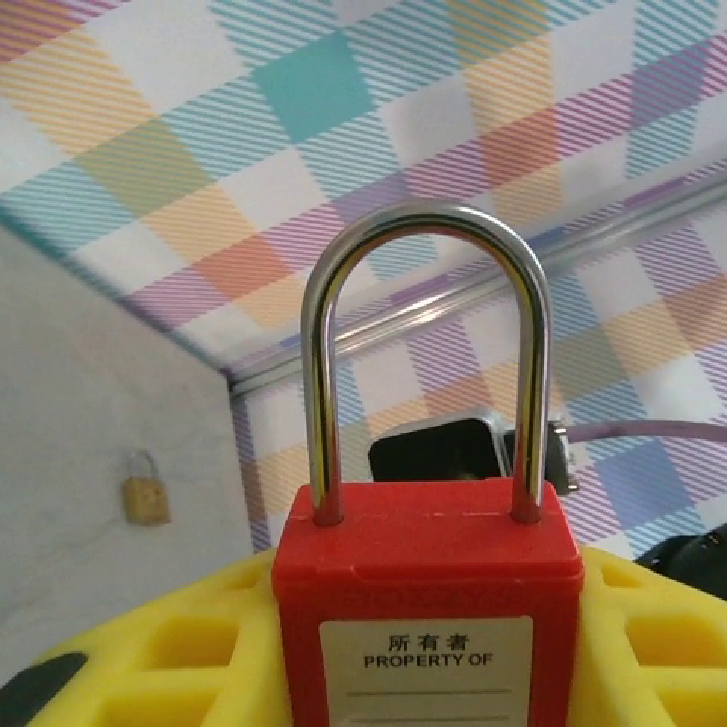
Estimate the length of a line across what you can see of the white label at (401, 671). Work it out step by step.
Actual span ≈ 2.7 cm
Opposite edges: (324, 671), (530, 671)
Apparent span = 530 - 324 = 206 px
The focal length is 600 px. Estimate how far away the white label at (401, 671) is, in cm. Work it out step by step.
Distance = focal length × actual span / apparent span = 600 × 2.7 / 206 = 7.9 cm
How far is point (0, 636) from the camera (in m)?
0.371
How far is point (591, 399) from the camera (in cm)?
77.8
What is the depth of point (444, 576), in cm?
7.2
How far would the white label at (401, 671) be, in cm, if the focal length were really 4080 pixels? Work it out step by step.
Distance = focal length × actual span / apparent span = 4080 × 2.7 / 206 = 53.5 cm
